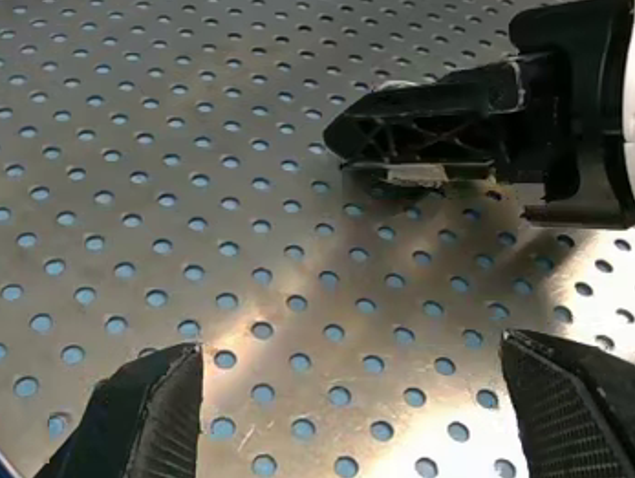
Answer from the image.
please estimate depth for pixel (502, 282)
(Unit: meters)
approx. 0.25 meters
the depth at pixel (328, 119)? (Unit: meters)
approx. 0.30 meters
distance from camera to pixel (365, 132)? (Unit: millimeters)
approx. 251 millimeters
